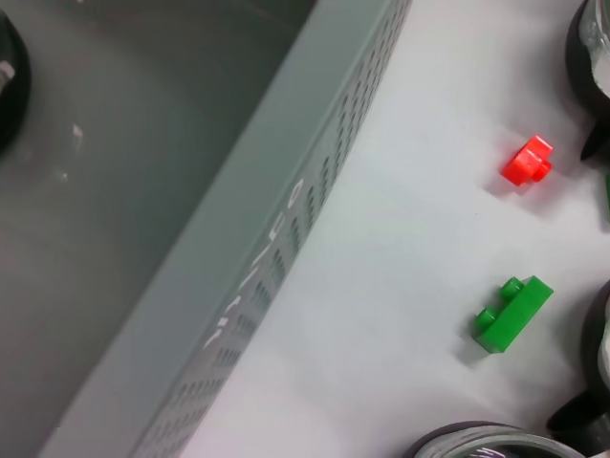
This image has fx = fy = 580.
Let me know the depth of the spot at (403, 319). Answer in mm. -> 234 mm
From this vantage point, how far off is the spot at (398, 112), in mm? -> 255 mm
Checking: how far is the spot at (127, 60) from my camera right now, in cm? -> 25.9 cm
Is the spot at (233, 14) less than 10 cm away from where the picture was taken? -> no
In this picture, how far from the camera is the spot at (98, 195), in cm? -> 24.4 cm
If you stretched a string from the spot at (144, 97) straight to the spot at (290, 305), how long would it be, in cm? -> 11.1 cm
